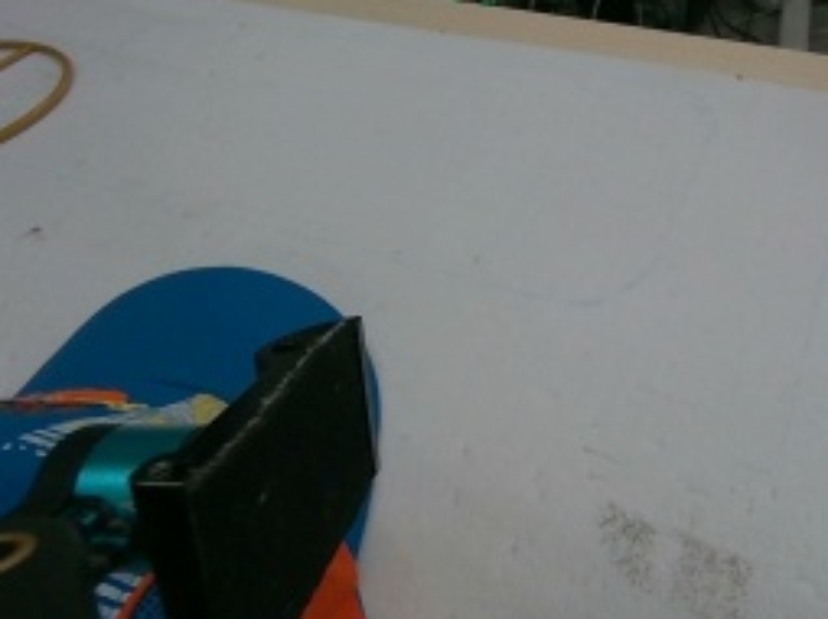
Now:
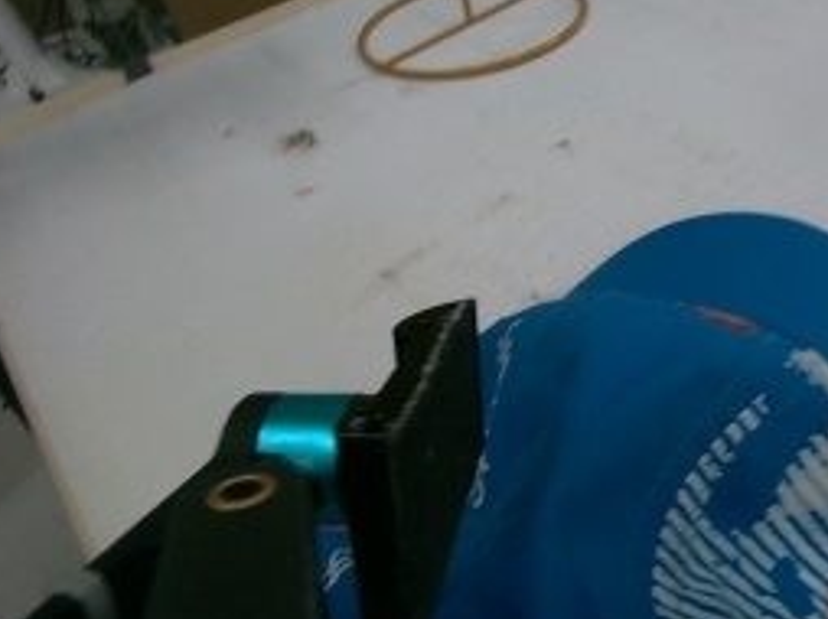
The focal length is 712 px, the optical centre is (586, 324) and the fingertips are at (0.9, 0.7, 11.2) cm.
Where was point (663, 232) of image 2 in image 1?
[122, 300]
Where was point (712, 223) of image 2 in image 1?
[169, 282]
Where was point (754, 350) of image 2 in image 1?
out of view
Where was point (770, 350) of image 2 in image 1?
[14, 432]
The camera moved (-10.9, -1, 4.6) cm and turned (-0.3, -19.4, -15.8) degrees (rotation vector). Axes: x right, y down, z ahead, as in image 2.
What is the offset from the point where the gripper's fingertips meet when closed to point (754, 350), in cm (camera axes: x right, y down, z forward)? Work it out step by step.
Match in image 1: out of view, so can't triangulate
Estimated depth ≈ 14.1 cm
Right of the camera = (x - centre x) * depth / focal length = (754 - 586) * 14.1 / 712 = 3.3 cm
Down from the camera = (y - centre y) * depth / focal length = (350 - 324) * 14.1 / 712 = 0.5 cm
From the fingertips = (right, down, depth) - fingertips = (3.3, 0.5, 14.1) - (0.9, 0.7, 11.2) = (2.4, -0.2, 2.9) cm
Is that point where the fingertips would close? no
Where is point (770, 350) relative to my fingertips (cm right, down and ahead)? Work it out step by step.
Match in image 1: (14, 432)
Lens distortion: small
Without the rotation = (14, 432) rotated by (0.3, 19.4, 15.8) degrees = (328, 307)
Parallax in x = 328 - 770 = -442 px
Pixels from centre = 328 - 586 = -258 px
Depth = (focal length * move right - pixels from centre * move ahead) / parallax = (712 * (-10.9) - (-258) * 4.6) / (-442) = (-7760.8 - (-1186.8)) / (-442) = -6574 / (-442) = 14.9 cm
Right of the camera = (x - centre x) * depth / focal length = (770 - 586) * 14.9 / 712 = 3.9 cm
Down from the camera = (y - centre y) * depth / focal length = (350 - 324) * 14.9 / 712 = 0.5 cm
From the fingertips = (right, down, depth) - fingertips = (3.9, 0.5, 14.9) - (0.9, 0.7, 11.2) = (3.0, -0.2, 3.7) cm
Is that point where the fingertips would close? no
